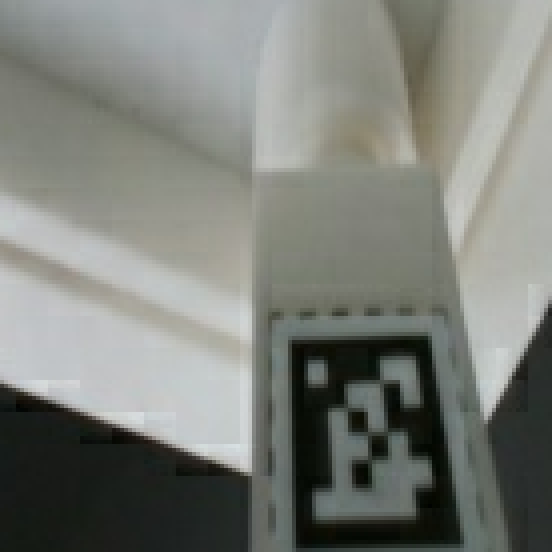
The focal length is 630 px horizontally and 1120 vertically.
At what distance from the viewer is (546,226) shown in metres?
0.130

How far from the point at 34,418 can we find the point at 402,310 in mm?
134

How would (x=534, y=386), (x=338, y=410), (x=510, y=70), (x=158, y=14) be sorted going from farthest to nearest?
(x=534, y=386)
(x=158, y=14)
(x=510, y=70)
(x=338, y=410)

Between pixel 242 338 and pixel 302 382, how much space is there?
54mm

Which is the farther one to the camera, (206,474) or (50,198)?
(206,474)

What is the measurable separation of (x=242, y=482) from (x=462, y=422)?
12.7 centimetres

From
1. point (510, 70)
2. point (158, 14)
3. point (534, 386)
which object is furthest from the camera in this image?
point (534, 386)

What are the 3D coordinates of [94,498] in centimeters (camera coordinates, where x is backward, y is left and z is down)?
(-20.5, 5.9, 4.1)

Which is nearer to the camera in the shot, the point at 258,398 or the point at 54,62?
the point at 258,398

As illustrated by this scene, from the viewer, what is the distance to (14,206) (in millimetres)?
130

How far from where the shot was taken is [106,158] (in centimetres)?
14.3

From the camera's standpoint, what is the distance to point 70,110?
14.5cm

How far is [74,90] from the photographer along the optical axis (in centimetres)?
14.8

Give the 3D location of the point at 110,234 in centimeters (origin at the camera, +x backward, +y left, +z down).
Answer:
(-13.4, 3.5, -0.5)

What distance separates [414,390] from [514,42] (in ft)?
0.160

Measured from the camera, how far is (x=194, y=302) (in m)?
0.138

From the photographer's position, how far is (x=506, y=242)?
0.132m

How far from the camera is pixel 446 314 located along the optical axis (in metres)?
0.094

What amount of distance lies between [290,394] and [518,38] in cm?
6.0

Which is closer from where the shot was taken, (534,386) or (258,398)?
(258,398)

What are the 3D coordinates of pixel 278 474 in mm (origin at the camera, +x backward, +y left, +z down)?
(-82, 0, 15)

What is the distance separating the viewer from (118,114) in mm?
150

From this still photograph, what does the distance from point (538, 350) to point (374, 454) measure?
0.393 ft
